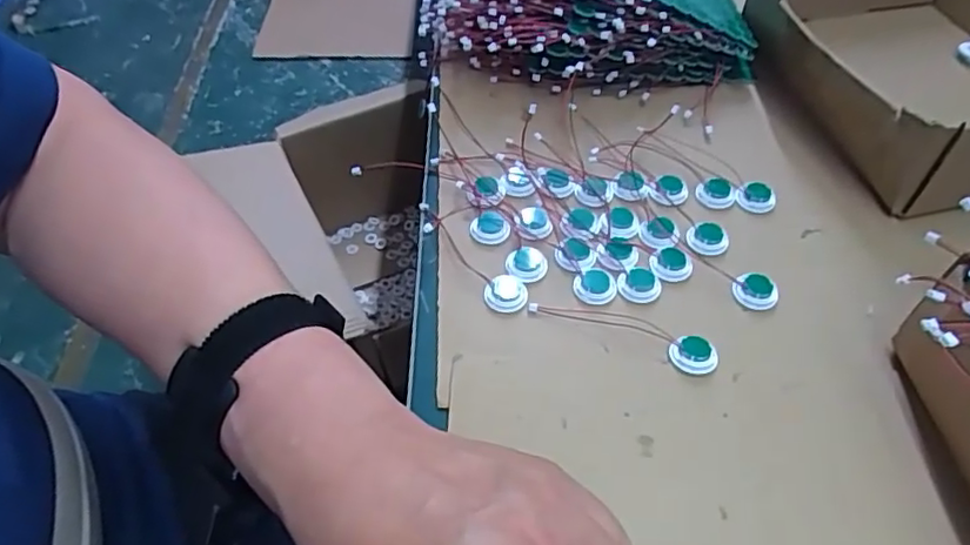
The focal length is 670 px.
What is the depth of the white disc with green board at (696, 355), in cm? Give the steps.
Opposite edges: (667, 355), (718, 355)
Real span ≈ 2.5 cm
Apparent span = 718 - 667 = 51 px
Depth = focal length * real span / apparent span = 670 * 2.5 / 51 = 32.8 cm
